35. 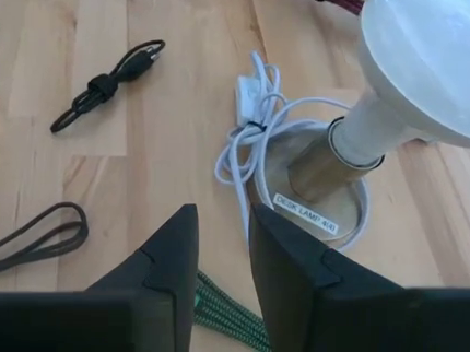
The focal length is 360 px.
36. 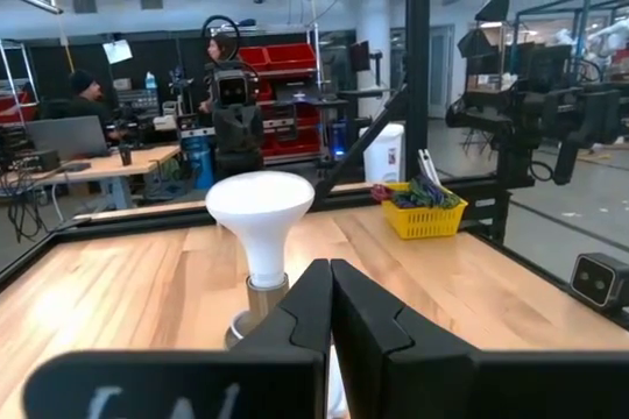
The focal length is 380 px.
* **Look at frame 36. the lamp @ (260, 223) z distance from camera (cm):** 29.5
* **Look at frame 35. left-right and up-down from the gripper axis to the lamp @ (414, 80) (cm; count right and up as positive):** 7.5, 3.6
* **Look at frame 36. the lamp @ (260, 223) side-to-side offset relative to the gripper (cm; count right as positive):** -4.0
